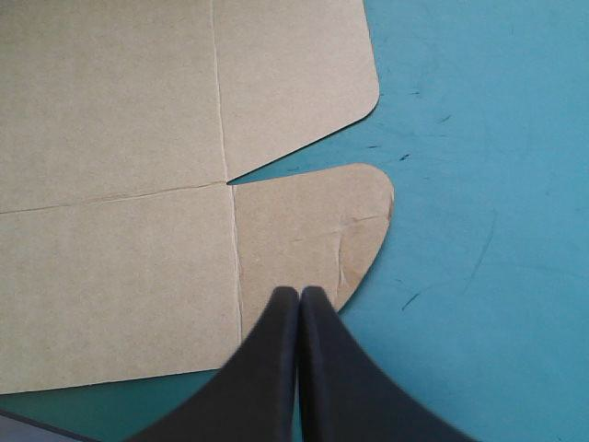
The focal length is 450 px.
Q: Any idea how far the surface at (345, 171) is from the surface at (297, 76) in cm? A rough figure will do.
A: 7
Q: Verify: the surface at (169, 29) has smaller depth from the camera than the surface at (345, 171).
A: No
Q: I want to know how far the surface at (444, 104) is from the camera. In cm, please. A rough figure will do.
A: 26
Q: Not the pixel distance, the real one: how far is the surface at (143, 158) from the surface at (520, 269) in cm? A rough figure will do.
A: 22
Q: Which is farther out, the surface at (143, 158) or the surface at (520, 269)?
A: surface at (143, 158)
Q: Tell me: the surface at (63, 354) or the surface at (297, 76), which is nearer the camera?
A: surface at (63, 354)
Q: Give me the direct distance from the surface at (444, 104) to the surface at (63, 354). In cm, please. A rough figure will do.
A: 25
